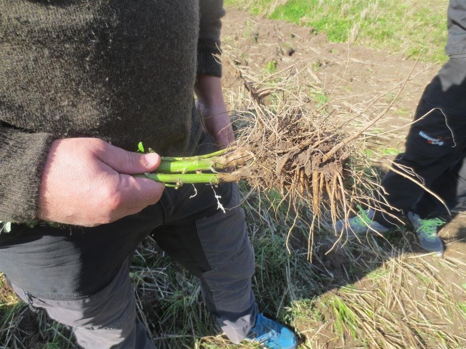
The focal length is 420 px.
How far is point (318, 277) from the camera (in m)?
1.564
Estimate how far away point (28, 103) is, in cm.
72.4
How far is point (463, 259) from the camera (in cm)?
165.7
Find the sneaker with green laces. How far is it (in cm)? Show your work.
Pixel: (361, 224)
Edge pixels: (336, 226), (388, 228)
Span in the image = sqrt((388 - 336)^2 + (228 - 226)^2) = 52 px
Physical span: about 21.0 cm
Distance from the camera = focal length * physical span / span in the image = 420 * 21.0 / 52 = 169.6 cm
